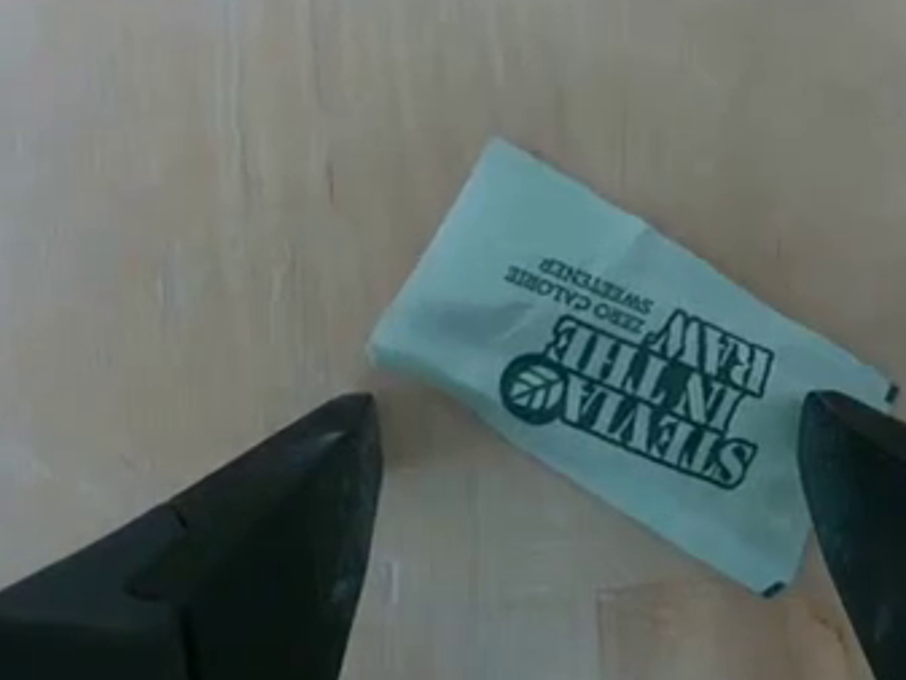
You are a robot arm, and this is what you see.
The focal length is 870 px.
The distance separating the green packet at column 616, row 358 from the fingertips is 1 cm.
